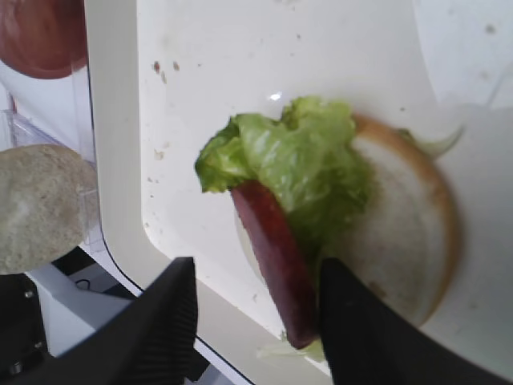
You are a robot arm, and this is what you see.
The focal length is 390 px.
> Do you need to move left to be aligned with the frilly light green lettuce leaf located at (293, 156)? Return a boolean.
False
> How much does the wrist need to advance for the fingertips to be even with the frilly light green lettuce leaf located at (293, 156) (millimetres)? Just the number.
12
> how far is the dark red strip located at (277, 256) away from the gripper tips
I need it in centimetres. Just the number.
1.2
